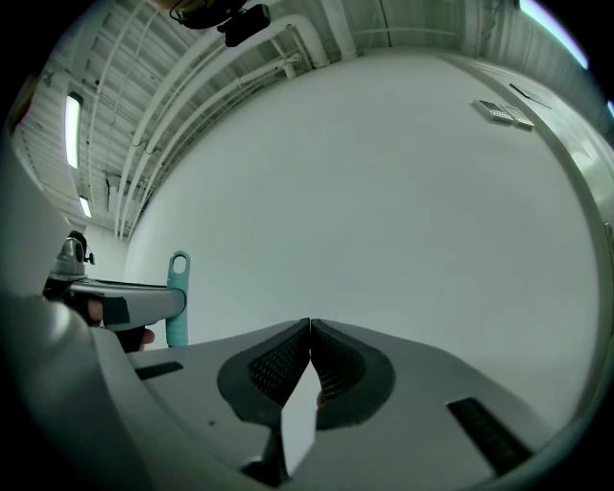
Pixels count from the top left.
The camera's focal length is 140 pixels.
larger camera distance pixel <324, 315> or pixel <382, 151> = pixel <382, 151>
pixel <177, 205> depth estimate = 57.5 centimeters
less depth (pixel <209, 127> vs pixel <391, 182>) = pixel <391, 182>
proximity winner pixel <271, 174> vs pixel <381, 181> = pixel <381, 181>
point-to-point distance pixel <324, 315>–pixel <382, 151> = 28.0 centimeters
